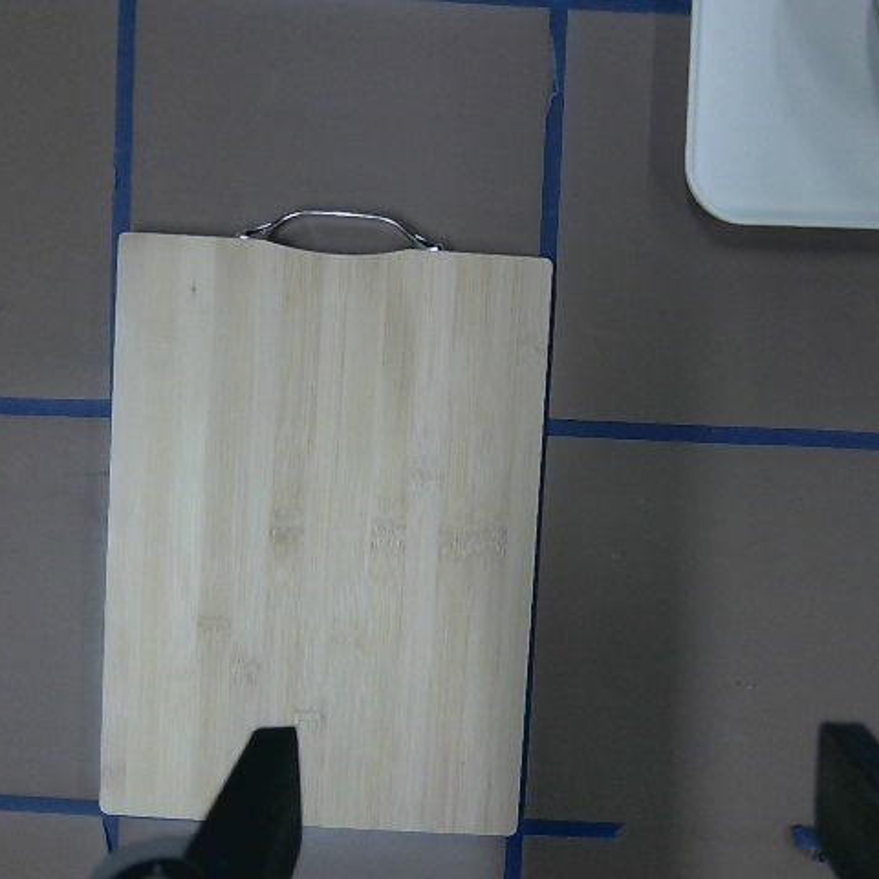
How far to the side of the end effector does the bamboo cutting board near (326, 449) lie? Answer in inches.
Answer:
4.1in left
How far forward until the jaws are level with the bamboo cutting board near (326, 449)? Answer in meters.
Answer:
0.325m
